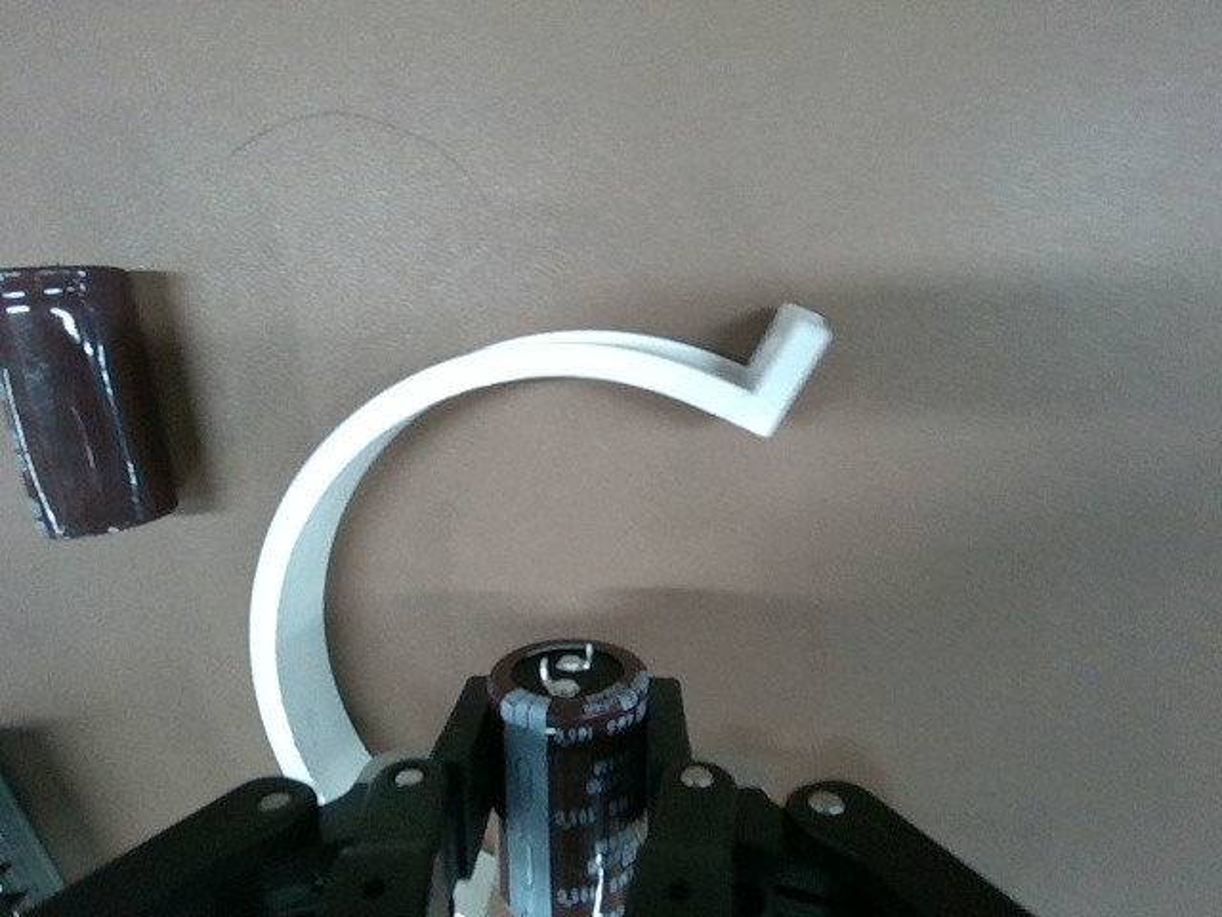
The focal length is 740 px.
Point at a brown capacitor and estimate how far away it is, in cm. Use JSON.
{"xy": [73, 362], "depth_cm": 16.8}
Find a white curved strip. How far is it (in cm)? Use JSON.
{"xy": [312, 734], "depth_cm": 19.2}
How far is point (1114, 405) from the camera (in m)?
0.173
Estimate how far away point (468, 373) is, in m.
0.157
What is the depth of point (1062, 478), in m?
0.178
